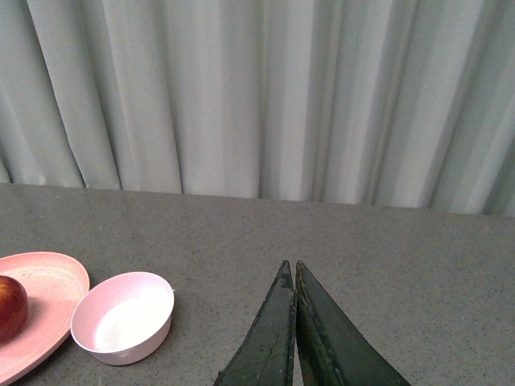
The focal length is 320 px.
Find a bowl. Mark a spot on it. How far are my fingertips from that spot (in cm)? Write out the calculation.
Where the fingertips would meet: at (283, 268), depth ≈ 10.0 cm
Bowl: at (122, 316), depth ≈ 42.2 cm
Ahead = object depth - fingertip depth = 42.2 - 10.0 = 32.2 cm
Right of the fingertips ≈ -18.7 cm
Down from the fingertips ≈ 13.6 cm
Distance = sqrt(ahead^2 + right^2 + down^2) = sqrt(32.2^2 + (-18.7)^2 + 13.6^2) = 39.6 cm
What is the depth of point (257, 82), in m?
0.592
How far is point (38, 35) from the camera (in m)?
0.542
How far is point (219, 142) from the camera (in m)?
0.648
